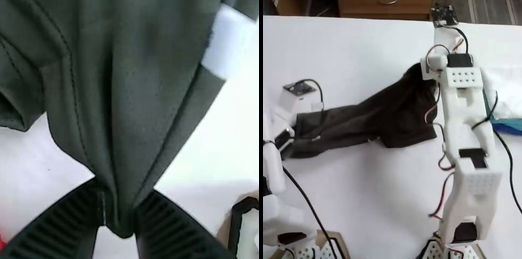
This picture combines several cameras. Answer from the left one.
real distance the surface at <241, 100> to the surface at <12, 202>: 15 centimeters
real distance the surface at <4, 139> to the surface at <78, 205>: 8 centimeters
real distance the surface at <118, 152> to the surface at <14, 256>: 5 centimeters
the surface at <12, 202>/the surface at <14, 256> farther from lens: the surface at <12, 202>
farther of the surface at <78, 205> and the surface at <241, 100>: the surface at <241, 100>
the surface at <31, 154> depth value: 18 centimeters
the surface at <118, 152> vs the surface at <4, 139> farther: the surface at <4, 139>
